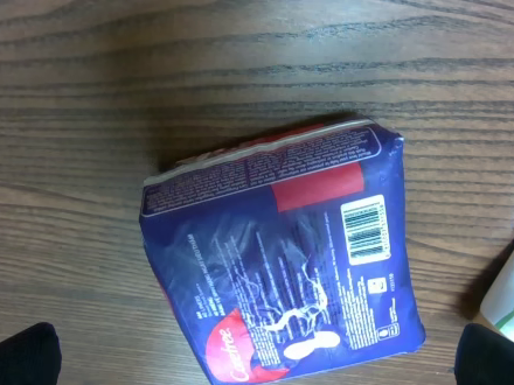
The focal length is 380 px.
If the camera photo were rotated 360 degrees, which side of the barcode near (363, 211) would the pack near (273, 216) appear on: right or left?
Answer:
Left.
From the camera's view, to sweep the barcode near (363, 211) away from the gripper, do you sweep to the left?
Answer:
No.
